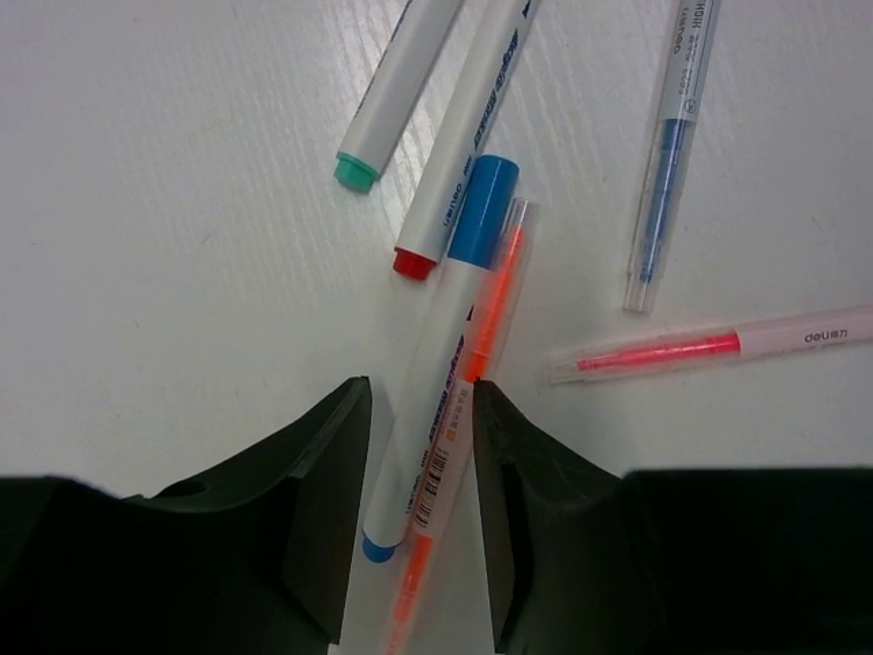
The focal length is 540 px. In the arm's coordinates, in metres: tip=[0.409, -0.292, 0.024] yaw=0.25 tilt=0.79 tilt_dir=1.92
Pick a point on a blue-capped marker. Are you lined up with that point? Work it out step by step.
Blue-capped marker: at (441, 371)
Spot straight below the gripper: (421, 388)
Gap right in the picture ~ 0.006 m
Gap up in the picture ~ 0.006 m
Picture right, in the arm's axes = (cos(yaw), sin(yaw)) = (cos(0.25), sin(0.25)) = (0.969, 0.247)
Picture up, in the arm's axes = (-sin(yaw), cos(yaw)) = (-0.247, 0.969)
Move = gap right * picture right + gap up * picture up = 0.006 * (0.969, 0.247) + 0.006 * (-0.247, 0.969) = (0.004, 0.007) m
New position = tip + move = (0.409, -0.292) + (0.004, 0.007) = (0.413, -0.285) m
Length of the move = sqrt(0.004**2 + 0.007**2) = 0.008 m
Lined up (within 0.02 m)? 0.008 < 0.02, so yes
